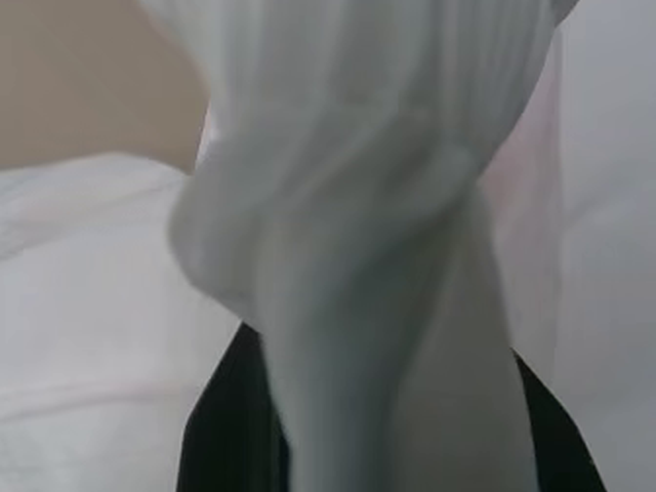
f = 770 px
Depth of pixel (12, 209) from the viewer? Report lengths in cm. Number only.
20
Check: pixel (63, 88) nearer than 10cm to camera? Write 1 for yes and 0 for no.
0
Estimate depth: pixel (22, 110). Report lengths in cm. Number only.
26
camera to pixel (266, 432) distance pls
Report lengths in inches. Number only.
3
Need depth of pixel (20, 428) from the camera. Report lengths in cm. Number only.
17
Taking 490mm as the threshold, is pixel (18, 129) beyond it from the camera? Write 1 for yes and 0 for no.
0
